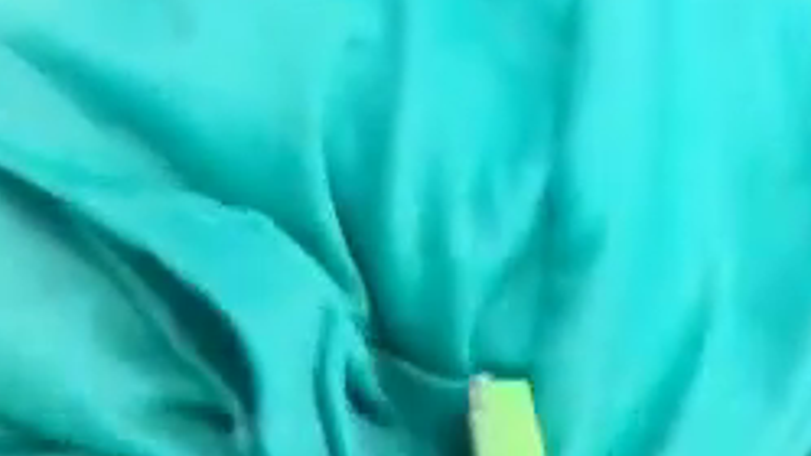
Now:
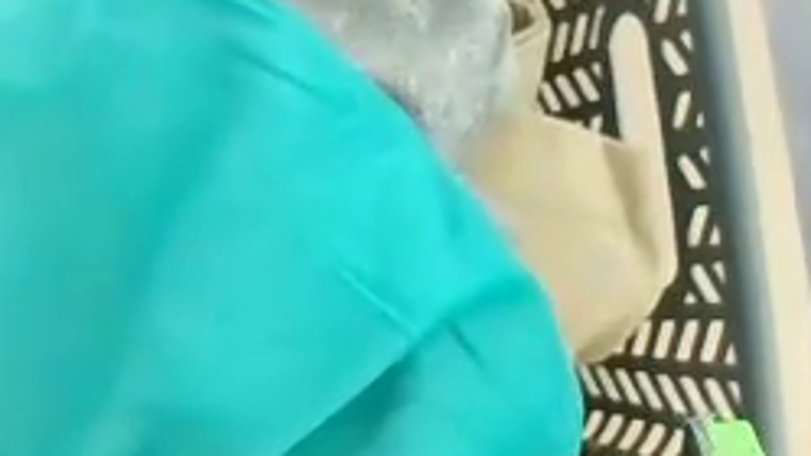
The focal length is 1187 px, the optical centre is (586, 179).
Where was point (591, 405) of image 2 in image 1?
hidden
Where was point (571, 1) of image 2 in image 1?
out of view
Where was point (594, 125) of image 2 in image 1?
out of view
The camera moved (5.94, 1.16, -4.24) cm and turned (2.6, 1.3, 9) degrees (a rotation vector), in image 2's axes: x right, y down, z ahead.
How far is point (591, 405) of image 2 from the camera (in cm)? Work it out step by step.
Match in image 1: hidden, so can't triangulate
Depth by eye ≈ 39.9 cm
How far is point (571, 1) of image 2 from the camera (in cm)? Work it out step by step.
Match in image 1: out of view, so can't triangulate
Depth by eye ≈ 38.4 cm
